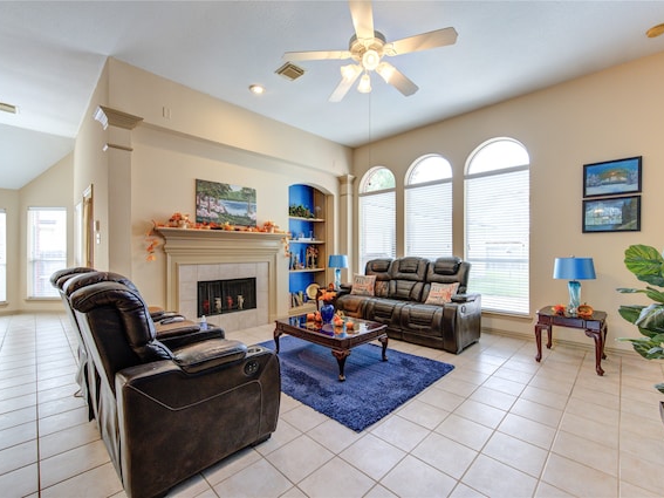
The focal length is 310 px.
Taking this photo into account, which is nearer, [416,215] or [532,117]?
[532,117]

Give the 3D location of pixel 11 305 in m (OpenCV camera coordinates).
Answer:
(-6.11, 1.07, 6.14)

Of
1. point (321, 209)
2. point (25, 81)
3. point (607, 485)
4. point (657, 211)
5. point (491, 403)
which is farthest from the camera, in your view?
point (321, 209)

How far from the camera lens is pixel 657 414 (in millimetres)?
2279

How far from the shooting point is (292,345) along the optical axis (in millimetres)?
4107

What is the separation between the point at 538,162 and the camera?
413 centimetres

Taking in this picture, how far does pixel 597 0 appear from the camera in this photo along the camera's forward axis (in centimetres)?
256

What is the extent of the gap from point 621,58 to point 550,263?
2.41 meters

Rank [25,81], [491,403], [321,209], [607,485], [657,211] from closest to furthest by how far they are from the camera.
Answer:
[607,485] → [491,403] → [657,211] → [25,81] → [321,209]

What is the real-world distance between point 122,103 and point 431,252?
4.73 metres

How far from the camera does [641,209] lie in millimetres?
3384

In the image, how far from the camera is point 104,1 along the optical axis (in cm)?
268

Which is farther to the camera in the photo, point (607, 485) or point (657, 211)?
point (657, 211)

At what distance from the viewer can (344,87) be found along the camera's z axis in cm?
302

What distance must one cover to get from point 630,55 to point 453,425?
4.29 metres

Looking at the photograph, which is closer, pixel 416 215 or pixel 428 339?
pixel 428 339

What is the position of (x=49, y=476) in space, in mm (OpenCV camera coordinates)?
(-1586, 1280, 1807)

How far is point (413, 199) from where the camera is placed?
5.56 metres

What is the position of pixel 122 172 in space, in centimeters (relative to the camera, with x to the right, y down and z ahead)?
(-241, -88, 367)

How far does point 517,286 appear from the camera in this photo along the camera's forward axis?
4360 millimetres

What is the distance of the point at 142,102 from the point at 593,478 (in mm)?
5174

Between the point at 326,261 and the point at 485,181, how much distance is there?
331cm

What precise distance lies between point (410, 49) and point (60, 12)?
3.05 meters
